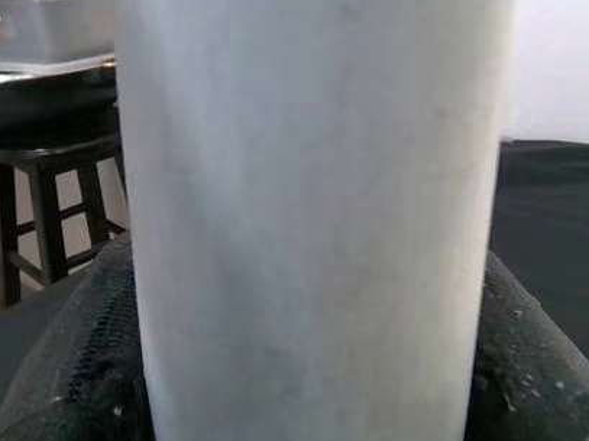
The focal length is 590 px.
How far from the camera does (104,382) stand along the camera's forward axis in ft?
0.201

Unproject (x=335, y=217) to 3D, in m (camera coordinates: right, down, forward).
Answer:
(0.004, 0.000, 0.055)

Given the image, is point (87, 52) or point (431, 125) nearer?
point (431, 125)

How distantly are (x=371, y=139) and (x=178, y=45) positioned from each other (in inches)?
0.79

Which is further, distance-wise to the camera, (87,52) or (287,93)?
(87,52)

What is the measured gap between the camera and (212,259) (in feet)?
0.180

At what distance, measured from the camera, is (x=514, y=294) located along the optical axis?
0.244 feet

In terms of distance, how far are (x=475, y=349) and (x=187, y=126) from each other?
3.9 centimetres

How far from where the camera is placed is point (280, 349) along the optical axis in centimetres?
5.5

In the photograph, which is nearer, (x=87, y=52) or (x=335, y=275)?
(x=335, y=275)

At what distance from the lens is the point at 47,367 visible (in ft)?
0.204

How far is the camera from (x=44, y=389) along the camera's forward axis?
60 millimetres

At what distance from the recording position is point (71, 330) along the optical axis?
6.6cm

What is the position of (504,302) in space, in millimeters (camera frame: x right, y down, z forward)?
(24, 10, 73)

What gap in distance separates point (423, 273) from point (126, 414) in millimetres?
33

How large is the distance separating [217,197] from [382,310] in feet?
0.061

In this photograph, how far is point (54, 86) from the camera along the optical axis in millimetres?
782

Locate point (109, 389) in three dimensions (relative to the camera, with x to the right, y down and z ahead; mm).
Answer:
(-19, 18, 61)

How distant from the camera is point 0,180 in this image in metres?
0.902

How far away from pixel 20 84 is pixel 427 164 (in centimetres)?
82.2

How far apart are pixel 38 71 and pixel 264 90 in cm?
81.1
